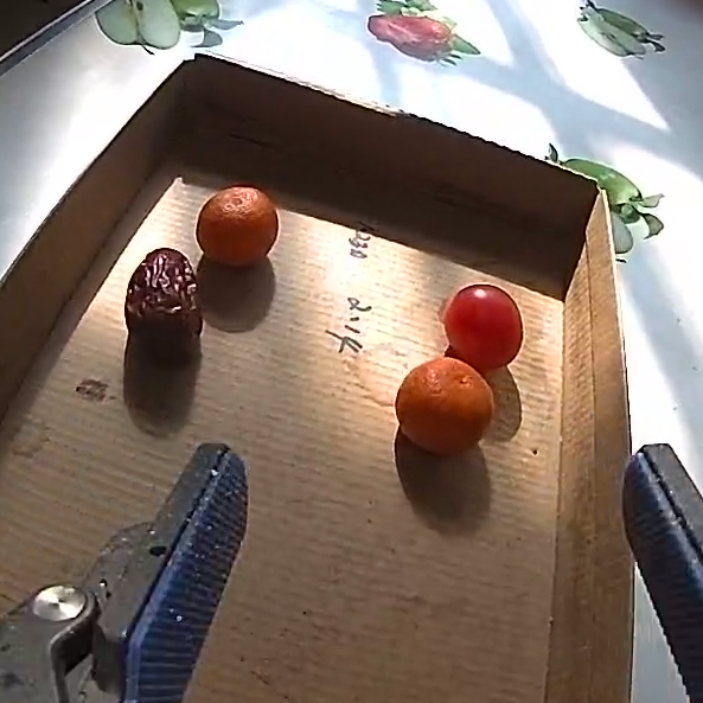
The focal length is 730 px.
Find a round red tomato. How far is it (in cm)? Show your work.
Pixel: (480, 323)
Opposite edges: (474, 282), (493, 373)
Size in pixels = sqrt((493 - 474)^2 + (373 - 282)^2) = 93 px
Physical size ≈ 3.4 cm
Depth = focal length * physical size / size in pixels = 730 * 3.4 / 93 = 26.7 cm
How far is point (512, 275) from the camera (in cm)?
32.0
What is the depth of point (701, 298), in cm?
35.2
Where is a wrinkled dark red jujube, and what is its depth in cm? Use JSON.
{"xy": [163, 302], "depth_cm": 22.6}
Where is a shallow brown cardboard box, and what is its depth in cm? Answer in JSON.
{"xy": [592, 534], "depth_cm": 22.3}
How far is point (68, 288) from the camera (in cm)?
24.1
